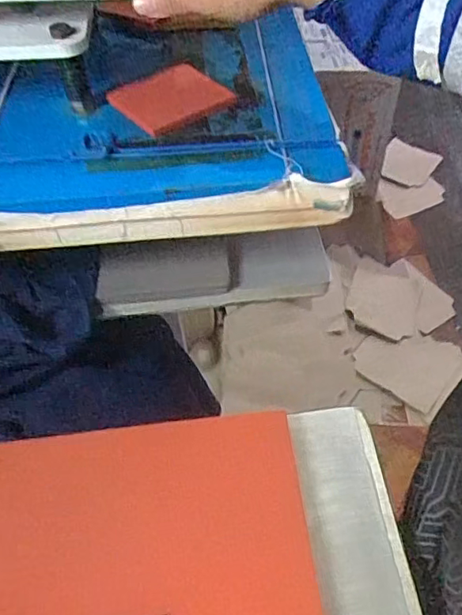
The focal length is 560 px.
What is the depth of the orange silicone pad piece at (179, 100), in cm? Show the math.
Endpoints: (107, 96), (236, 100)
Actual size ≈ 12.0 cm
Size in pixels = √((236 - 107)² + (100 - 96)²) = 129 px
Distance from the camera = focal length × actual size / size in pixels = 560 × 12.0 / 129 = 52.1 cm
